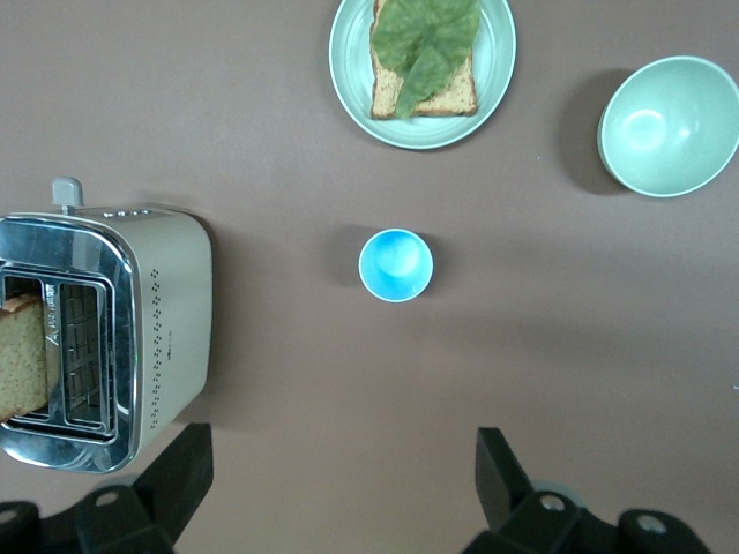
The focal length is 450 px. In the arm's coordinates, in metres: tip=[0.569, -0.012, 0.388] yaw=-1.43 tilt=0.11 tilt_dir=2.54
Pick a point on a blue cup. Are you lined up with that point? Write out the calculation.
Blue cup: at (396, 264)
Where the gripper would land: (388, 281)
Error right in the image ≈ 0.009 m
Error up in the image ≈ 0.017 m
Image right, in the arm's axes = (cos(yaw), sin(yaw)) = (cos(-1.43), sin(-1.43)) = (0.140, -0.990)
Image up, in the arm's axes = (-sin(yaw), cos(yaw)) = (0.990, 0.140)
Move = error right · image right + error up · image up = 0.009 · (0.140, -0.990) + 0.017 · (0.990, 0.140) = (0.018, -0.007) m
Goal = tip + move = (0.569, -0.012) + (0.018, -0.007) = (0.587, -0.019) m
Distance to move = √(0.018² + (-0.007)²) = 0.019 m
Lined up (within 0.02 m)? 0.019 < 0.02, so yes
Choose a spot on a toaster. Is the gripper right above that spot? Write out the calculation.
Toaster: at (149, 335)
Where the gripper would land: (388, 281)
Error right in the image ≈ -0.222 m
Error up in the image ≈ -0.028 m
Image right, in the arm's axes = (cos(yaw), sin(yaw)) = (cos(-1.43), sin(-1.43)) = (0.140, -0.990)
Image up, in the arm's axes = (-sin(yaw), cos(yaw)) = (0.990, 0.140)
Move = error right · image right + error up · image up = -0.222 · (0.140, -0.990) + (-0.028) · (0.990, 0.140) = (-0.059, 0.216) m
Goal = tip + move = (0.569, -0.012) + (-0.059, 0.216) = (0.510, 0.204) m
Distance to move = √((-0.059)² + 0.216²) = 0.224 m
Lined up (within 0.02 m)? 0.224 ≥ 0.02, so no
